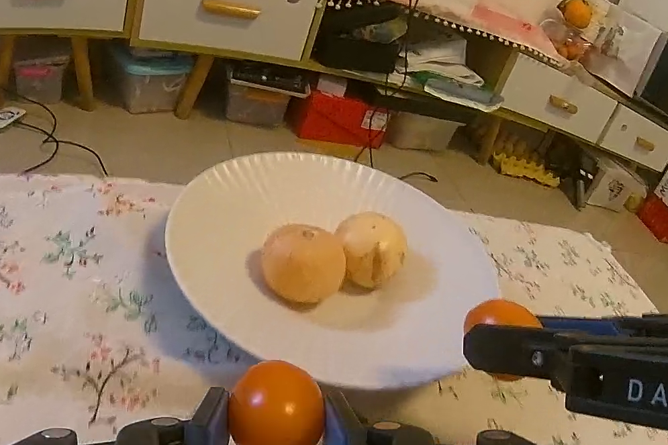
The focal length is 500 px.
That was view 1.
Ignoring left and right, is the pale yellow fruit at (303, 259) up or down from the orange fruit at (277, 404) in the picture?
up
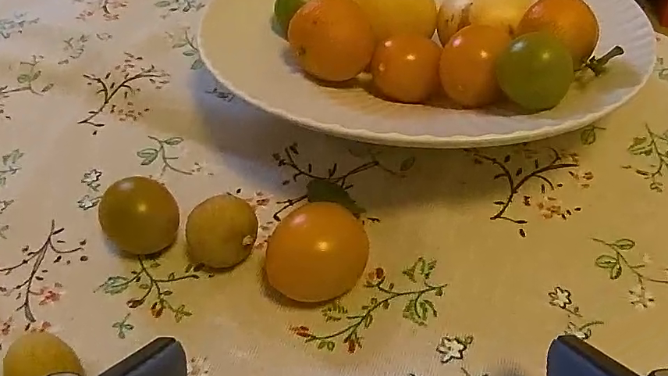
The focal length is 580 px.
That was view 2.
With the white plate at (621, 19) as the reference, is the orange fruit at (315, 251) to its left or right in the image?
left
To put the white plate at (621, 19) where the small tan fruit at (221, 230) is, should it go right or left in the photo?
left
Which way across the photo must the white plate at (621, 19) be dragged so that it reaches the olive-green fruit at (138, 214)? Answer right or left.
left
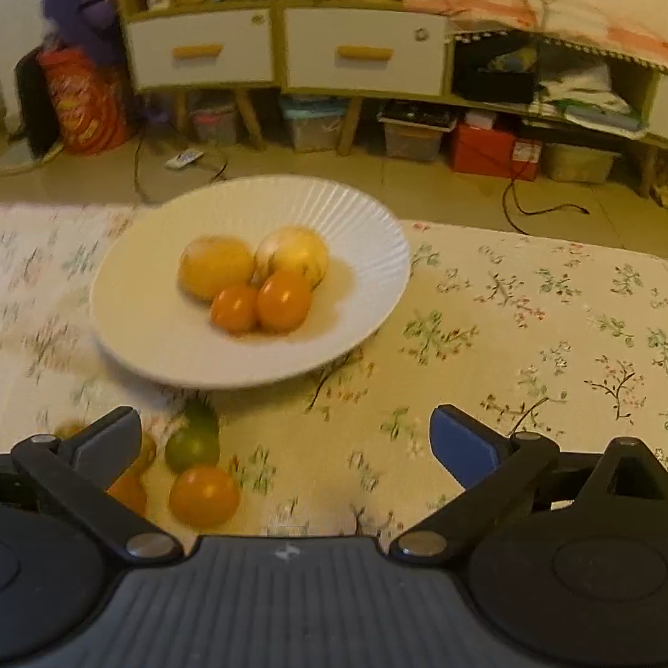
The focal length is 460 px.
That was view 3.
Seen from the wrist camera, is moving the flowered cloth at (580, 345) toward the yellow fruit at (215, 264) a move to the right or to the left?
left
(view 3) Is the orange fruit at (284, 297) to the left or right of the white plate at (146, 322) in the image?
right
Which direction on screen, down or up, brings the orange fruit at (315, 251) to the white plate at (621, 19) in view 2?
up
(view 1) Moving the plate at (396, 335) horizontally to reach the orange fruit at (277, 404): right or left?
left
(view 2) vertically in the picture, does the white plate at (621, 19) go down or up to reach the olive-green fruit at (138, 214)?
down
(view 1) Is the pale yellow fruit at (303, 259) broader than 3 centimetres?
yes
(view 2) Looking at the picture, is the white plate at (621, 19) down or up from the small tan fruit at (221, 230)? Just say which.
up
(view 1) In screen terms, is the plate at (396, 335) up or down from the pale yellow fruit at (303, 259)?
down
